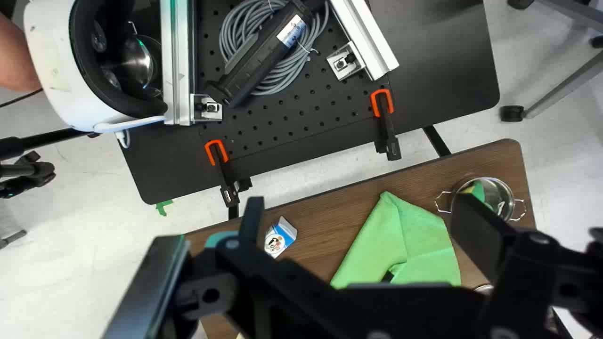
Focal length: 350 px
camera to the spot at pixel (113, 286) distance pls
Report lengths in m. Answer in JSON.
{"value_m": 1.55}
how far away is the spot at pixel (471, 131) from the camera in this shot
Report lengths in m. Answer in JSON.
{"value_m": 1.30}
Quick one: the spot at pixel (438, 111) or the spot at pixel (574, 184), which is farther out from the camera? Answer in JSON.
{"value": "spot at pixel (574, 184)"}
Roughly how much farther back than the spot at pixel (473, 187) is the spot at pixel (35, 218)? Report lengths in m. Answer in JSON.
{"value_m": 0.93}
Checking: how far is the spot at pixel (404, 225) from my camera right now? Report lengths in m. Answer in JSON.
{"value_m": 0.61}
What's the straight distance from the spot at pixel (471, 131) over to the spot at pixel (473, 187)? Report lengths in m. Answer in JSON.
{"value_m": 0.83}
